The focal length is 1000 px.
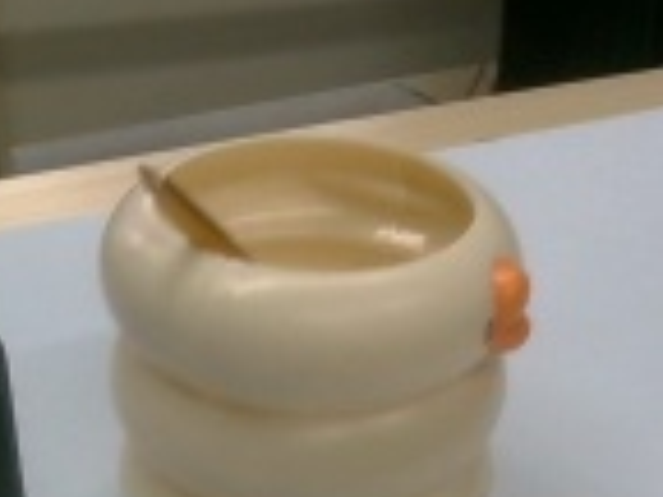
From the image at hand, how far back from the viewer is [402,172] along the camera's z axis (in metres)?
0.276

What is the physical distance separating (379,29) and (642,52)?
506 millimetres

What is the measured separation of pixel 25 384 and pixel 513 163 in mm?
283

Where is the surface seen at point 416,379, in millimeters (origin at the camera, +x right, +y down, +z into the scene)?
(19, 29, 217)

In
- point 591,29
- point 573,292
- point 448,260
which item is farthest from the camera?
point 591,29

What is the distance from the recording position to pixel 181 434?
0.757 feet

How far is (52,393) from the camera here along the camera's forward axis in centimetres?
33.5

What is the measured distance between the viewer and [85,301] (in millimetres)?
387

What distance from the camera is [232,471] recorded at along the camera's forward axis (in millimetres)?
228

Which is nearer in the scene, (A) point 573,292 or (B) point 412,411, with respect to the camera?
(B) point 412,411

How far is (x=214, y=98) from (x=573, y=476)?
1500 millimetres

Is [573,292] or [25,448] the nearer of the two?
[25,448]

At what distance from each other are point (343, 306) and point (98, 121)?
4.916 feet

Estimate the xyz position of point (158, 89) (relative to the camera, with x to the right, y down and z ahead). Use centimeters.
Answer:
(-28.1, -25.9, 168.2)

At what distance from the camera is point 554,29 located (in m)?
1.541

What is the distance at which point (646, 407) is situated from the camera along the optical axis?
336 mm

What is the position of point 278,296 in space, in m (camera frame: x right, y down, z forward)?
(-0.011, 0.010, 0.209)

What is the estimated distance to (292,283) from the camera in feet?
0.690

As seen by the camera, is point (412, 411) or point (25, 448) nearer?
point (412, 411)

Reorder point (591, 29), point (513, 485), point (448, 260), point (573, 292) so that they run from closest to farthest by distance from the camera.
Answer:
1. point (448, 260)
2. point (513, 485)
3. point (573, 292)
4. point (591, 29)

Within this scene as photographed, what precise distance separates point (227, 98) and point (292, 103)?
14.8cm

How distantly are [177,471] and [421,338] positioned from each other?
0.226 ft

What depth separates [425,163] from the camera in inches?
10.60
